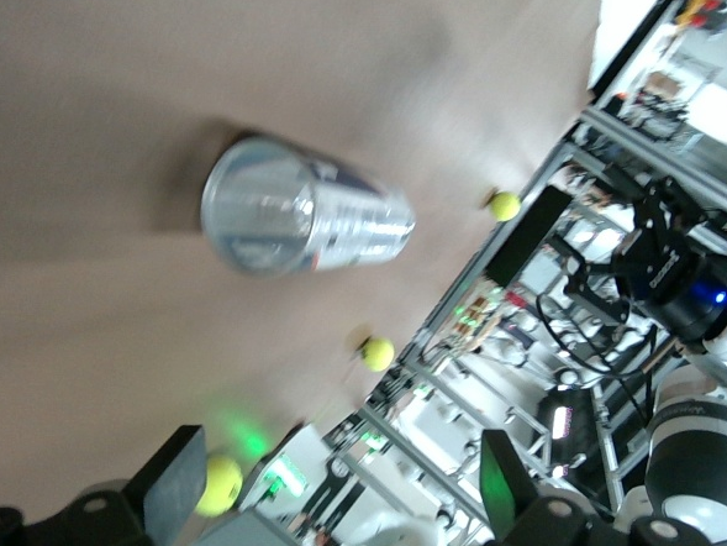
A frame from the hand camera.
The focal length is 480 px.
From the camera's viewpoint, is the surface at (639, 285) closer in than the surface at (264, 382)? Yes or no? Yes.
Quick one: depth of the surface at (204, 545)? About 36 inches from the camera.
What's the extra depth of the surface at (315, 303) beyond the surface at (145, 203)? I'd say 13 inches.
